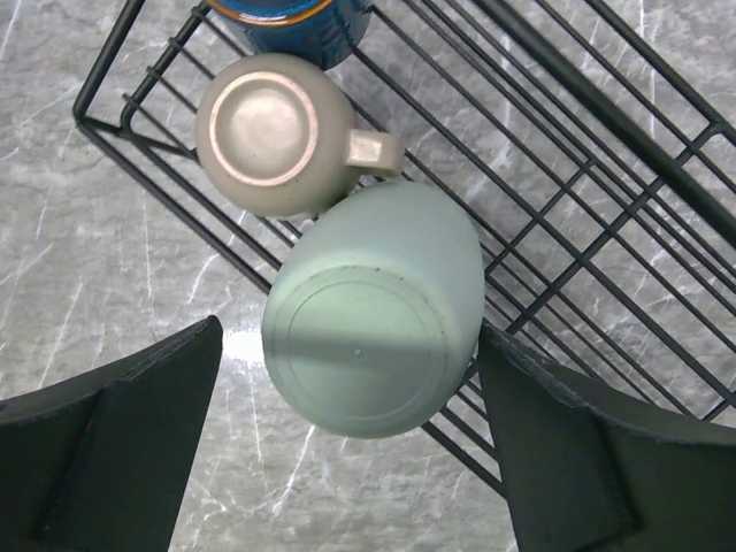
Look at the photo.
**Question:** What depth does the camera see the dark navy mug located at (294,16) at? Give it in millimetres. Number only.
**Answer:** 153

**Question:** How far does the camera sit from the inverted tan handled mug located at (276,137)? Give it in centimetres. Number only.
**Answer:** 16.0

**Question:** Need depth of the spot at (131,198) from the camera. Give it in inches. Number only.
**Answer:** 14.4

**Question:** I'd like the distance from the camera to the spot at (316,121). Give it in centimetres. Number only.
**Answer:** 15.7

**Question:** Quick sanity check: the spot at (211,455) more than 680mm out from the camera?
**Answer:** no

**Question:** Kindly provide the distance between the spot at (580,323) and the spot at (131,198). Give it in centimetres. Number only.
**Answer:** 37.7

